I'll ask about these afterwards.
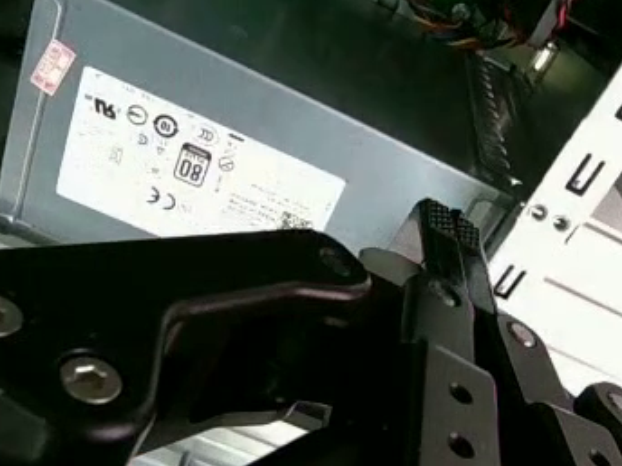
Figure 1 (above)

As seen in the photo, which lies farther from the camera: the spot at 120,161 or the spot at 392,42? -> The spot at 392,42
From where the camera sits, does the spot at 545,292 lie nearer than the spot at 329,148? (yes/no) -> No
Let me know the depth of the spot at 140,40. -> About 19.9 cm
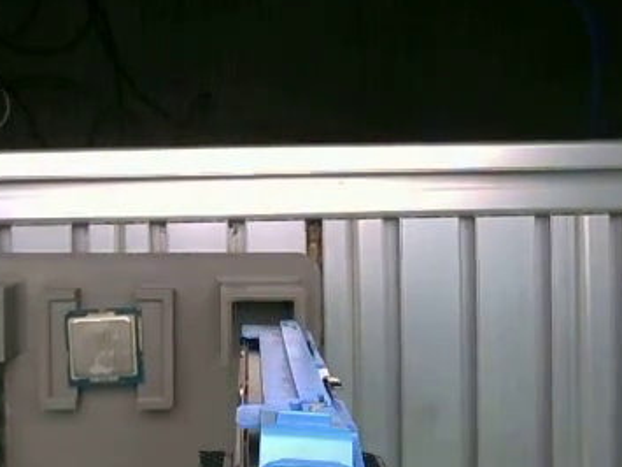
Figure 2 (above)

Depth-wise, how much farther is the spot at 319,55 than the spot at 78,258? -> About 85.5 cm
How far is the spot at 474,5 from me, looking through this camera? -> About 121.9 cm
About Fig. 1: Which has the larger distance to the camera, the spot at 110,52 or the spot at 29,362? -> The spot at 110,52
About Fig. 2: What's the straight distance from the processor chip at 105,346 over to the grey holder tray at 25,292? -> About 5.0 cm
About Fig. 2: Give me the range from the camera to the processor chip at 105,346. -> About 33.1 cm
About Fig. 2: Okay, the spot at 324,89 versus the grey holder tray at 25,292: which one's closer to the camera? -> The grey holder tray at 25,292
